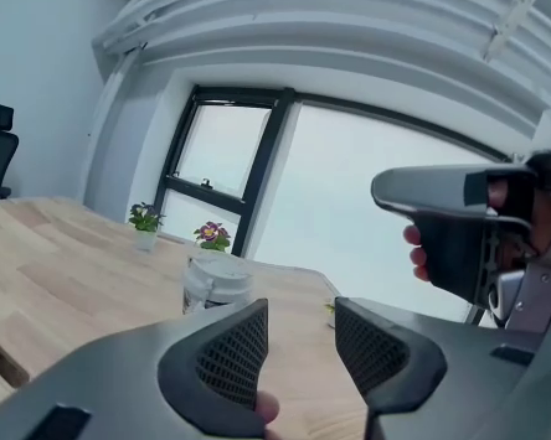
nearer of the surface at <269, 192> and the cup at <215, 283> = the cup at <215, 283>
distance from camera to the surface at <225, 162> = 1391 mm
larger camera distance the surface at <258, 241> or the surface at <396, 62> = the surface at <258, 241>
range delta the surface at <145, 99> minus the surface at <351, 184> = 209 mm
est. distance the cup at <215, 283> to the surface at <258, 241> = 1123 mm
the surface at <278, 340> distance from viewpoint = 365 mm
